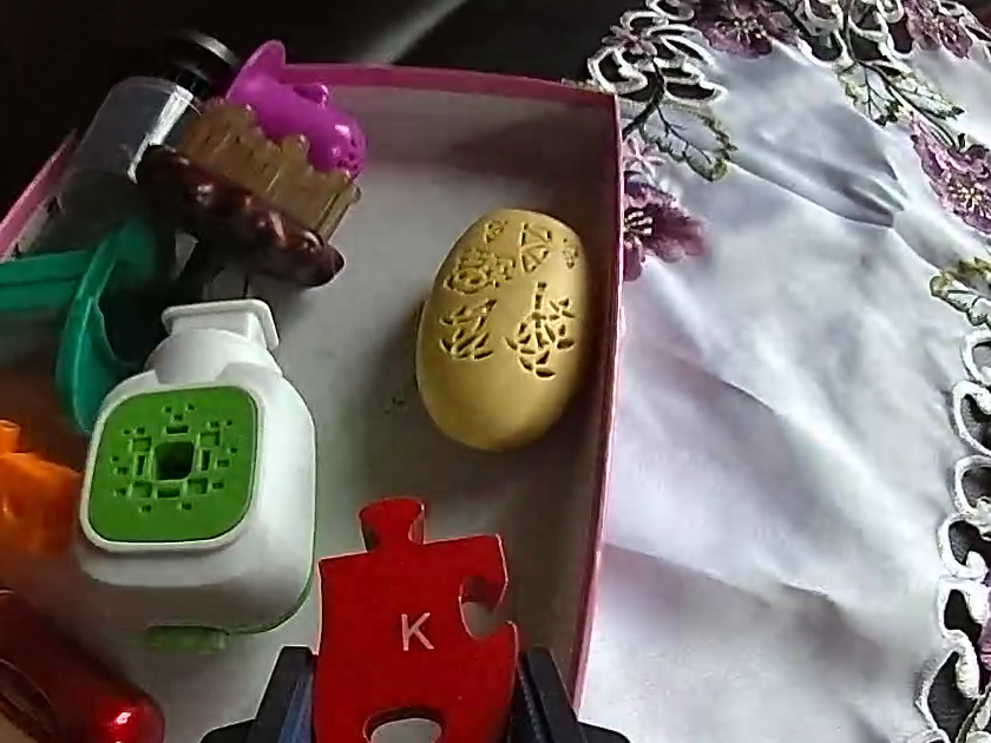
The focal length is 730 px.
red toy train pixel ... no red toy train in view
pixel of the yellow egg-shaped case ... (505, 330)
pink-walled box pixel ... (601, 310)
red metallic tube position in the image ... (40, 690)
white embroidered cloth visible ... yes
